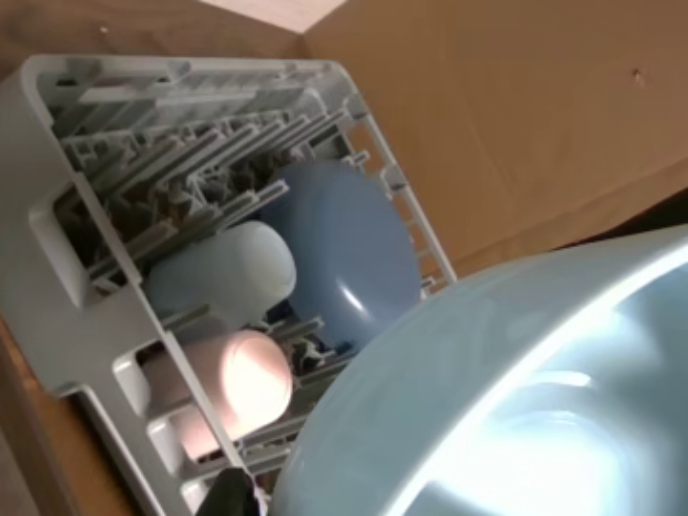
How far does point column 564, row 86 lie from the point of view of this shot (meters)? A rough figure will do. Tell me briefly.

The estimated depth of point column 564, row 86 from the camera is 0.82 m.

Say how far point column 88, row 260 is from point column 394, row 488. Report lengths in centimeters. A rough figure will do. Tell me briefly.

The 3D distance between point column 88, row 260 and point column 394, row 488 comes to 31 cm.

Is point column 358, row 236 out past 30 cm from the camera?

yes

